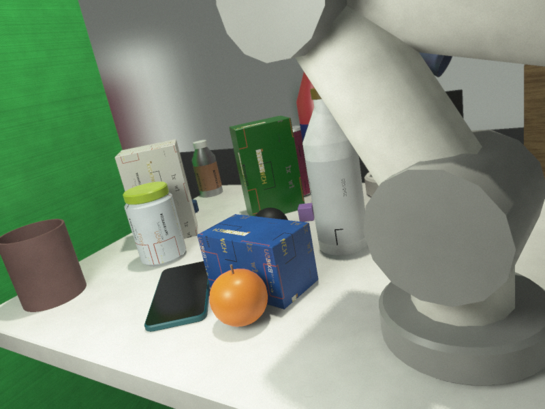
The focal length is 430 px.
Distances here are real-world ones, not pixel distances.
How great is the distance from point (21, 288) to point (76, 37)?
0.745 meters

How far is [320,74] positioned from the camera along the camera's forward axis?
13.37 inches

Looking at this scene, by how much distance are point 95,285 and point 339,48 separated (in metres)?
0.492

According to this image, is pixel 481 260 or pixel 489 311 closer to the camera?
pixel 481 260

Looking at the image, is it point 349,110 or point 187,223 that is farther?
point 187,223

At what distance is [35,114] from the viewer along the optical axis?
98.0 centimetres

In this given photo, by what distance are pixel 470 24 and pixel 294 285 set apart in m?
0.307

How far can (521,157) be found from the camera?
0.337 m

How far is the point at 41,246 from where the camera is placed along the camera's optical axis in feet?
1.829

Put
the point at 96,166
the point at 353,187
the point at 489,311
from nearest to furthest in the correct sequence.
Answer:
the point at 489,311
the point at 353,187
the point at 96,166

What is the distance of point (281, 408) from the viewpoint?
0.339m

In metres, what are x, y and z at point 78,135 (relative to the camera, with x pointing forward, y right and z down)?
(1.074, -0.488, -0.174)

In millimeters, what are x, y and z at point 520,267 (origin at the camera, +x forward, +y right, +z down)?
(466, 271, 69)

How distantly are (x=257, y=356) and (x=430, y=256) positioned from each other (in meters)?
0.190

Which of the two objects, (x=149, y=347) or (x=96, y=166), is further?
(x=96, y=166)

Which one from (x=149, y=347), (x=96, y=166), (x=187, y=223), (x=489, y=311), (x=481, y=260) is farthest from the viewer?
(x=96, y=166)

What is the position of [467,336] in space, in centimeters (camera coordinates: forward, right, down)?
(32.7, 15.0, 10.1)

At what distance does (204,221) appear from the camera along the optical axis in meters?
0.804

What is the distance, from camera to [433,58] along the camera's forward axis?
3.487ft

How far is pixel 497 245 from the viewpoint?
0.279m

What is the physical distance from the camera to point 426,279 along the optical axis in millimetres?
322

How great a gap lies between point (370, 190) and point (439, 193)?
0.470m

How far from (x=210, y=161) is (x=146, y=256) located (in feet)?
1.149
